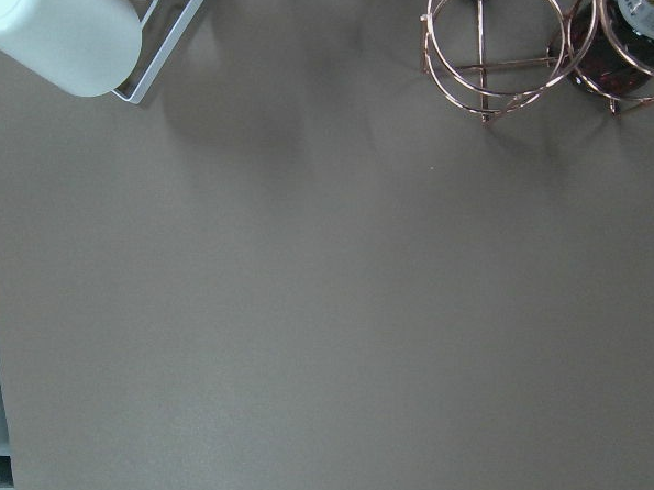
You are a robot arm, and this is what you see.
Question: what depth is the surface at column 6, row 210 at
Answer: approx. 45.7 centimetres

Question: I need to know: is the surface at column 425, row 432 over 60 centimetres from the camera? Reply YES or NO.
Answer: NO

Question: The surface at column 187, row 360 and the surface at column 584, row 330: which is further from the camera?
Answer: the surface at column 187, row 360

Question: What is the Euclidean distance between the surface at column 263, row 432 and the surface at column 368, row 440?
Answer: approx. 9.0 centimetres

Question: the depth at the surface at column 263, row 432?
Answer: approx. 43.6 centimetres

Question: Tell me how far into the scene the surface at column 368, row 440 sits, measured from the camera.
Answer: approx. 42.0 centimetres

Question: Camera-to-surface at column 185, row 416 range?
Answer: approx. 44.7 centimetres

Question: Give an estimate of the distance between the surface at column 6, row 210 and the surface at column 425, row 432.
Answer: approx. 41.4 centimetres

